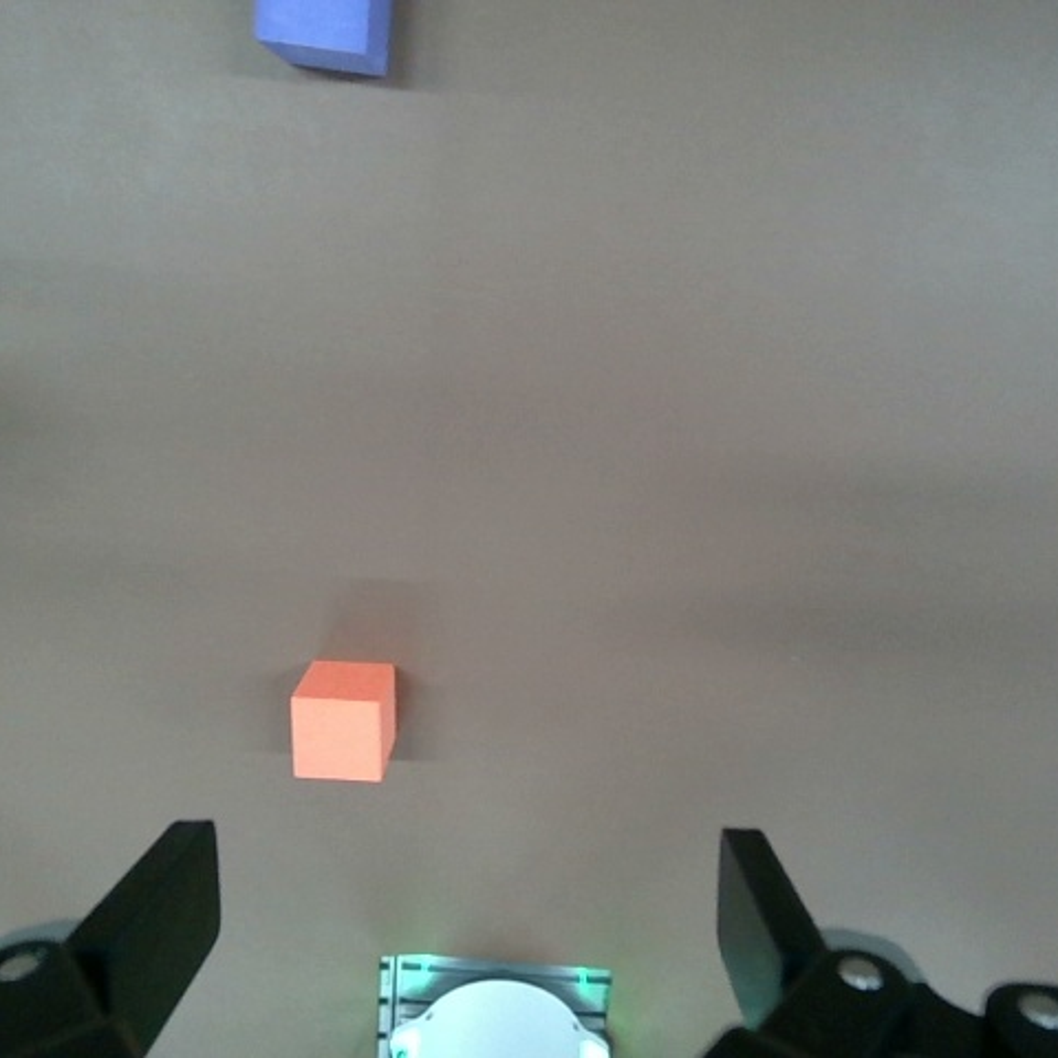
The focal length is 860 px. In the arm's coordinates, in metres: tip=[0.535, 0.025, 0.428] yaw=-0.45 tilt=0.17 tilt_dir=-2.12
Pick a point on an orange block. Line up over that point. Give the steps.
Orange block: at (344, 719)
Spot straight below the gripper: (521, 438)
Error right in the image ≈ -0.120 m
Error up in the image ≈ -0.184 m
Image right, in the arm's axes = (cos(yaw), sin(yaw)) = (cos(-0.45), sin(-0.45)) = (0.900, -0.435)
Image up, in the arm's axes = (-sin(yaw), cos(yaw)) = (0.435, 0.900)
Move = error right × image right + error up × image up = -0.120 × (0.900, -0.435) + (-0.184) × (0.435, 0.900) = (-0.188, -0.113) m
New position = tip + move = (0.535, 0.025) + (-0.188, -0.113) = (0.347, -0.088) m
Length of the move = √((-0.188)² + (-0.113)²) = 0.219 m
Lined up already (within 0.02 m)? 0.219 ≥ 0.02, so no
